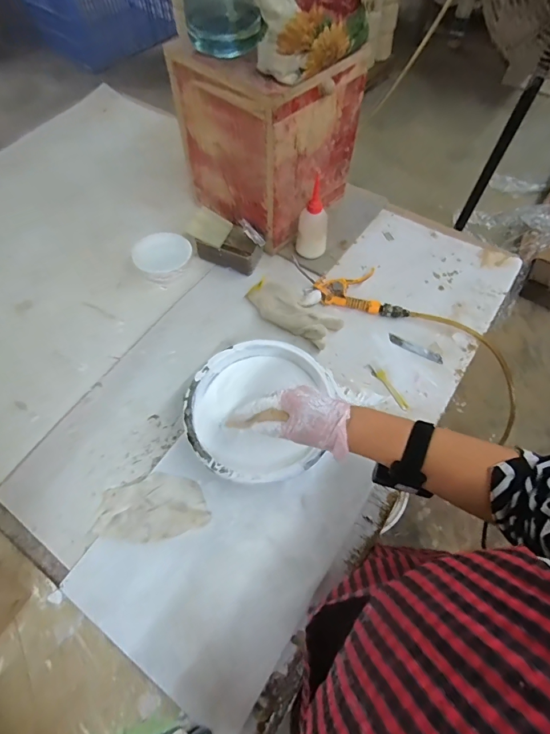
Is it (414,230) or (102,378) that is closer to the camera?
(102,378)

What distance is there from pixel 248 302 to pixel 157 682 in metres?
0.596

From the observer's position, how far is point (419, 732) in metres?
0.194

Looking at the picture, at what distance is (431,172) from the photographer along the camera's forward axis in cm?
175.9

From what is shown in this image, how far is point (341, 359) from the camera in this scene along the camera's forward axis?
0.695 metres

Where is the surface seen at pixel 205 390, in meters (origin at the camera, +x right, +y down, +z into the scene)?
(-0.106, 0.035, 0.585)

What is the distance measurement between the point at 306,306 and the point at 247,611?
0.512 metres

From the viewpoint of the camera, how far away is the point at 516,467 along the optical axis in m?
0.350

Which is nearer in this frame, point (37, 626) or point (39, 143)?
point (37, 626)

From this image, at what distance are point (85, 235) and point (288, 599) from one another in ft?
2.696

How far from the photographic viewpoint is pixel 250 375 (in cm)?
60.6

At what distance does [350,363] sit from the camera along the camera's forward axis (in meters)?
0.693

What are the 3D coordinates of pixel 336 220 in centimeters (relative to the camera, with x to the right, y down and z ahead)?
(14.0, -33.2, 86.1)

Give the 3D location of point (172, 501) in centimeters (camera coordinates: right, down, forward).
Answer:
(-15.3, 20.1, 57.0)

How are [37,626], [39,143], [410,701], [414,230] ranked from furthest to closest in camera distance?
[39,143] > [414,230] > [37,626] > [410,701]

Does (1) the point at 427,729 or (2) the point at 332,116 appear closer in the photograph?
(1) the point at 427,729

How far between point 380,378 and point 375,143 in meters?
1.558

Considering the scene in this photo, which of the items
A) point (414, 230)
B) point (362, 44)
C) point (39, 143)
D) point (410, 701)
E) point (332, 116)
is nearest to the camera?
point (410, 701)

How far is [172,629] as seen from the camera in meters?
0.498

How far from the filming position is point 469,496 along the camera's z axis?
0.373 meters

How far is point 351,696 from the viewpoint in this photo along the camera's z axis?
0.780 feet

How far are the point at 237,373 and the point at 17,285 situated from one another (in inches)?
21.14

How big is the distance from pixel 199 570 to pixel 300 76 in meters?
0.730
